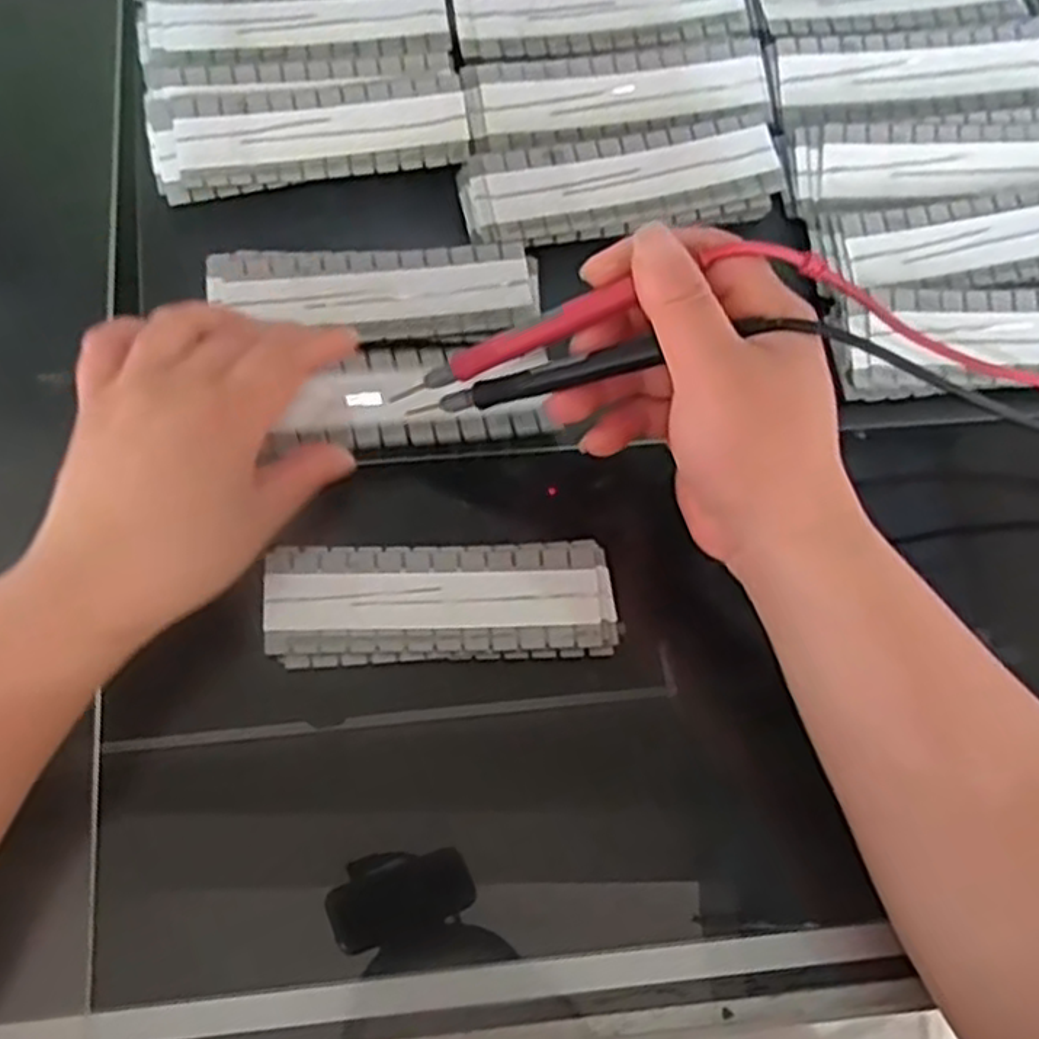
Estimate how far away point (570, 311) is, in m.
0.315
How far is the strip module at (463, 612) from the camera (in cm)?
34.8
